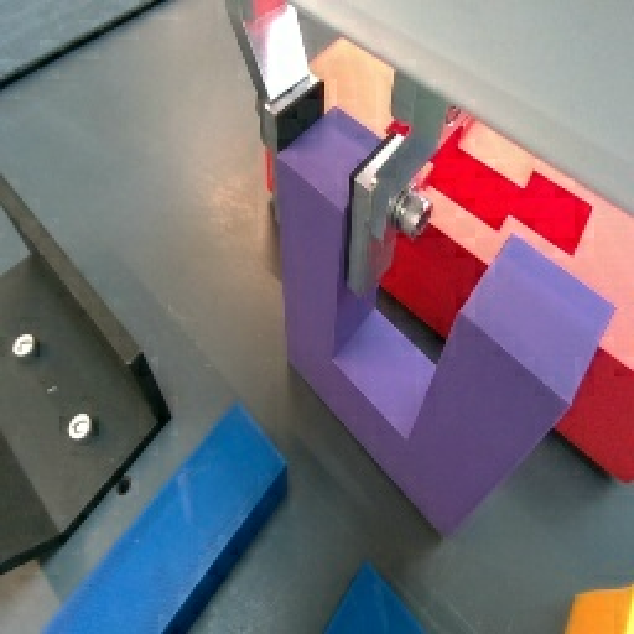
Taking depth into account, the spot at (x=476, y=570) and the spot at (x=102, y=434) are 175 mm apart.
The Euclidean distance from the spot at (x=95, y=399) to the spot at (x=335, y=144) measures 146 mm.
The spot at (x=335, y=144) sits 135 mm from the camera.
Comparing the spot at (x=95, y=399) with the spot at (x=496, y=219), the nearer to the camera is the spot at (x=95, y=399).
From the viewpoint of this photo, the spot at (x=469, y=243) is 175 mm away.
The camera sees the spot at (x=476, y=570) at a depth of 167 mm.
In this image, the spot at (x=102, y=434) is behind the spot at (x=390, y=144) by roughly 57 mm.
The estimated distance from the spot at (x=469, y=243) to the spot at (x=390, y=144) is 72 mm.
